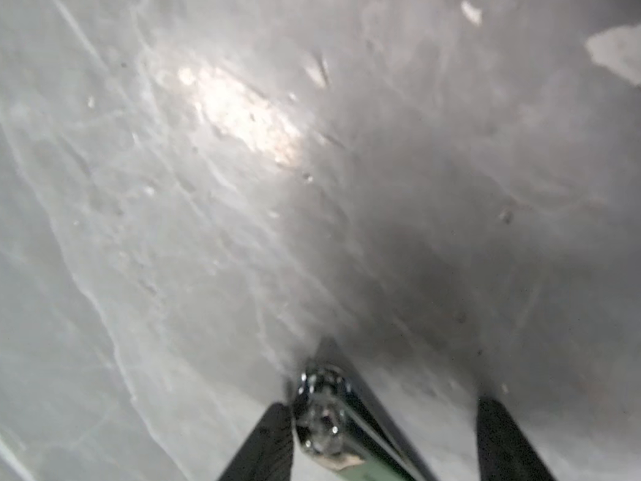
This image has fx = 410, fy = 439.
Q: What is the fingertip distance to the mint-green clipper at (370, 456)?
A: 5 mm
